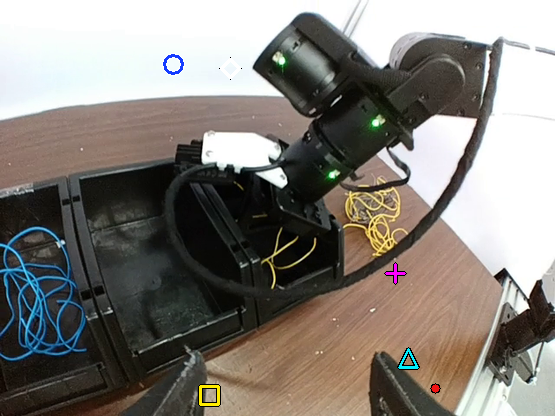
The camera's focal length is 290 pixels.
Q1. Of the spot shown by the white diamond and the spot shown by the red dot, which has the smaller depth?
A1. The spot shown by the red dot is closest.

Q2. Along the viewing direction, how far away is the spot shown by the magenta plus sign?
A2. It's 40.9 cm away.

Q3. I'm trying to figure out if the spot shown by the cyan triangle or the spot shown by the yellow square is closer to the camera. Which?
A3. Pretty sure it's the spot shown by the yellow square.

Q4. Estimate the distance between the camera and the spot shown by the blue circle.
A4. About 49.9 cm from the camera.

